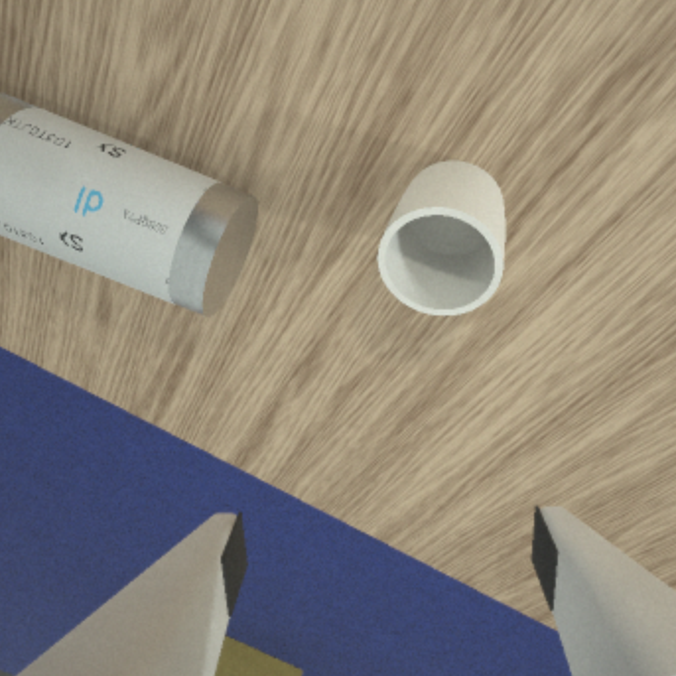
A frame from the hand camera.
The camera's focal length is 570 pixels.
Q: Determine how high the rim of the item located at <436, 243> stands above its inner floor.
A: ~40 mm.
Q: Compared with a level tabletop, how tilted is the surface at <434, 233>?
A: ~0°.
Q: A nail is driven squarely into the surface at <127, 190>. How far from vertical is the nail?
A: ~58°.
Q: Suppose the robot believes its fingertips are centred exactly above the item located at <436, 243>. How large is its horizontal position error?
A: ~6 mm.
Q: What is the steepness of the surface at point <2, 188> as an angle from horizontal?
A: ~22°.
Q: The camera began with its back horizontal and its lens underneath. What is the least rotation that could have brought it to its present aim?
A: ~43°.
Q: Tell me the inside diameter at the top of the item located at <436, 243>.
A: ~42 mm.
